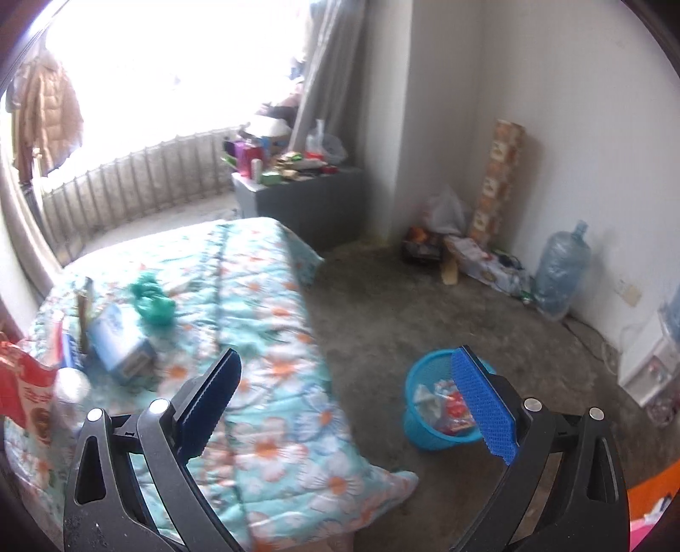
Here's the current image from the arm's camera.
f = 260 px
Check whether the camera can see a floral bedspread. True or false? True
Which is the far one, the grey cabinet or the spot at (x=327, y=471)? The more distant is the grey cabinet.
